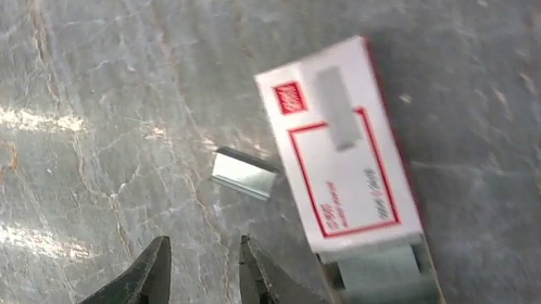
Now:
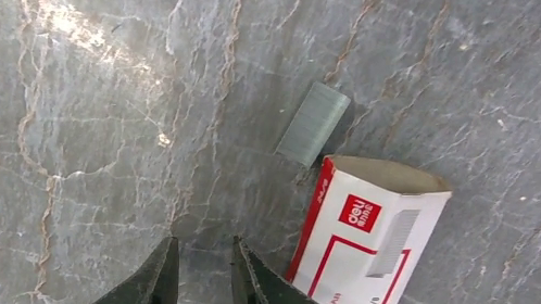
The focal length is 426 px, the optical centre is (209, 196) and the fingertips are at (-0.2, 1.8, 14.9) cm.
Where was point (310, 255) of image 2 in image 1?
[287, 160]
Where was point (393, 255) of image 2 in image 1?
[347, 118]
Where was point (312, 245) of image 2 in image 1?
[284, 151]
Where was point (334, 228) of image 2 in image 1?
[284, 123]
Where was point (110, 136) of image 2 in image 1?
[127, 147]
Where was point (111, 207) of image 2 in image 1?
[152, 201]
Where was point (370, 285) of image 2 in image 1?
[351, 158]
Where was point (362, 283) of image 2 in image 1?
[341, 161]
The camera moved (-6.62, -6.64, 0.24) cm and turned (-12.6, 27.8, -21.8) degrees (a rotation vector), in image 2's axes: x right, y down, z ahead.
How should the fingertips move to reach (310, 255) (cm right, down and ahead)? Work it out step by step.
Match in image 1: (287, 160)
Lens distortion: small
Corrected for the turn = (287, 160) rotated by (12.6, -27.8, 21.8) degrees = (106, 54)
Shift in x = 106 − 310 = -204 px
Pixels from centre = 106 − 209 = -103 px
Depth = (focal length × move right − pixels from centre × move ahead) / shift = (426 × (-6.62) − (-103) × 0.24) / (-204) = (-2820.12 − (-24.72)) / (-204) = -2795.4 / (-204) = 13.7 cm
Right of the camera = (x − centre x) × depth / focal length = (310 − 209) × 13.7 / 426 = 3.2 cm
Down from the camera = (y − centre y) × depth / focal length = (255 − 196) × 13.7 / 426 = 1.9 cm
From the fingertips = (right, down, depth) − fingertips = (3.2, 1.9, 13.7) − (-0.2, 1.8, 14.9) = (3.4, 0.1, -1.2) cm
Between the fingers? maybe
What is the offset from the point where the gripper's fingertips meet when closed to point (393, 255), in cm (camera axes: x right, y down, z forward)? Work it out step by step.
Match in image 1: (347, 118)
Lens distortion: small
Corrected for the turn = (347, 118) rotated by (12.6, -27.8, 21.8) degrees = (178, 42)
Shift in x = 178 − 393 = -215 px
Pixels from centre = 178 − 209 = -31 px
Depth = (focal length × move right − pixels from centre × move ahead) / shift = (426 × (-6.62) − (-31) × 0.24) / (-215) = (-2820.12 − (-7.44)) / (-215) = -2812.68 / (-215) = 13.1 cm
Right of the camera = (x − centre x) × depth / focal length = (393 − 209) × 13.1 / 426 = 5.7 cm
Down from the camera = (y − centre y) × depth / focal length = (255 − 196) × 13.1 / 426 = 1.8 cm
From the fingertips = (right, down, depth) − fingertips = (5.7, 1.8, 13.1) − (-0.2, 1.8, 14.9) = (5.9, 0.0, -1.8) cm
Between the fingers? no
